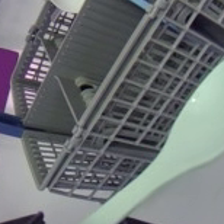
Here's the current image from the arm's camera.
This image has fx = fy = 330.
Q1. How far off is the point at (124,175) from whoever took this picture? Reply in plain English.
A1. Close to 25.7 cm.

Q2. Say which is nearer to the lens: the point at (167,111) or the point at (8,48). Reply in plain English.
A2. The point at (167,111), by the look of it.

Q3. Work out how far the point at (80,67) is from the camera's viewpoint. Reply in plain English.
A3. Depth: 26.8 cm.

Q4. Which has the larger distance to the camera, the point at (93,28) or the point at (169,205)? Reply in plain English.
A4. Farther: the point at (169,205)

